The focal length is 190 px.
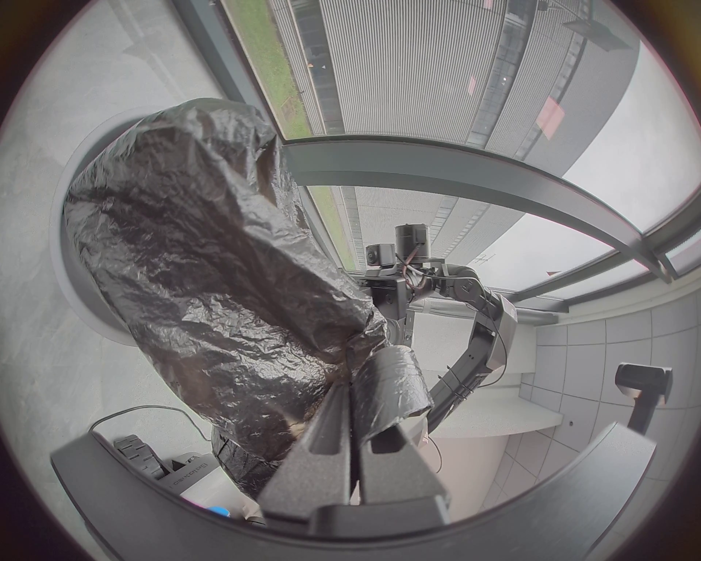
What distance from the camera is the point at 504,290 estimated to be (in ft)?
5.79

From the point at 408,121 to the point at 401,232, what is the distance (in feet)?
1.35

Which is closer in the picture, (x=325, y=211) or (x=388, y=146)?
(x=388, y=146)

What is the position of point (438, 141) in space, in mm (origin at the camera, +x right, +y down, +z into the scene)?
(273, -435, 470)

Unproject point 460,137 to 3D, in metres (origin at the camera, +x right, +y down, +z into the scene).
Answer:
(0.333, -0.439, 0.435)

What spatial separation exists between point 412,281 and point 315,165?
447 millimetres

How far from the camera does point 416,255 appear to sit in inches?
11.38

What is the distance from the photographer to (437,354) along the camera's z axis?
194.3 cm

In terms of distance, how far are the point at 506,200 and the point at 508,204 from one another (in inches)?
0.74

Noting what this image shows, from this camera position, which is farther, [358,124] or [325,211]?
[325,211]

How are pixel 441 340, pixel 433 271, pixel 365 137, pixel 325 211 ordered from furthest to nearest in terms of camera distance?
pixel 441 340 → pixel 325 211 → pixel 365 137 → pixel 433 271

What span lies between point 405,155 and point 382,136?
4.14 inches

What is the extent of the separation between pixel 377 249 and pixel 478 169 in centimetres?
49.3

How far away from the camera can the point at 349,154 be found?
1.595ft

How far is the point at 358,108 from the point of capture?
1.353 feet

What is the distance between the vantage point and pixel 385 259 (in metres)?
0.26

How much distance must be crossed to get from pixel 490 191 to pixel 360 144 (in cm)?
40.8

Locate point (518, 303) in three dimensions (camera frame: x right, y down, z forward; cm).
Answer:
(193.2, 24.9, 173.3)

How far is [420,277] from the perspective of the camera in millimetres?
293

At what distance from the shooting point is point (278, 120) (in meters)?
0.47

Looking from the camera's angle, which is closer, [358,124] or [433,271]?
[433,271]

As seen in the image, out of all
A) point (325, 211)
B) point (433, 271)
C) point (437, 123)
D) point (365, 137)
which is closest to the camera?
point (433, 271)

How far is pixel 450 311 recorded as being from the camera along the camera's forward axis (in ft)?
6.63
